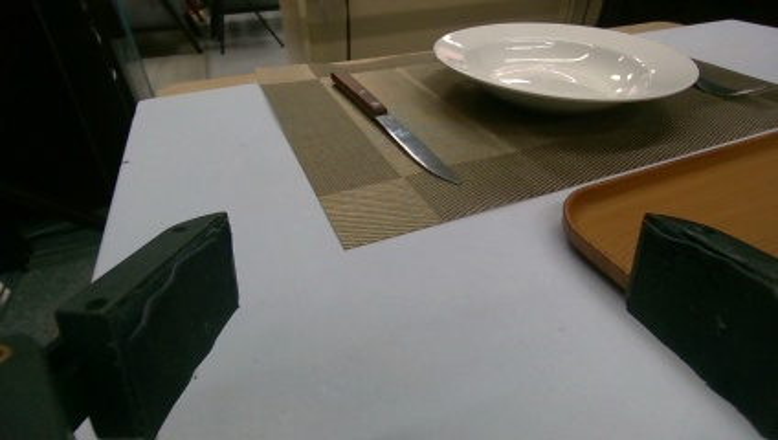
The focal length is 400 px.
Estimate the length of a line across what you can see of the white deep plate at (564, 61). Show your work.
True size ≈ 19.7 cm
Opposite edges: (442, 62), (699, 73)
Size in pixels = √((699 − 442)² + (73 − 62)²) = 257 px
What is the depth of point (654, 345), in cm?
15.6
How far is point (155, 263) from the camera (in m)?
0.068
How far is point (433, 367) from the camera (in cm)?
15.1
